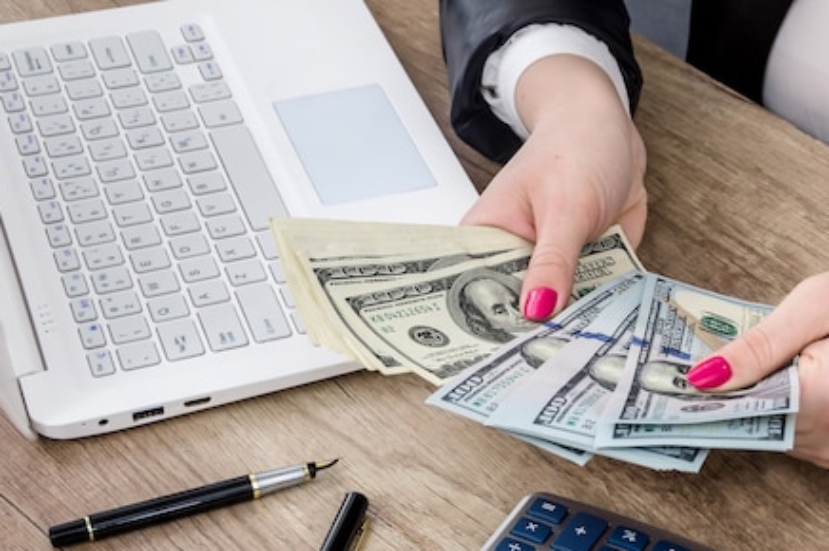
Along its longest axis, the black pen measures thirteen centimetres.
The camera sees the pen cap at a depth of eighty-seven centimetres.
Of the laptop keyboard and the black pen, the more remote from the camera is the laptop keyboard.
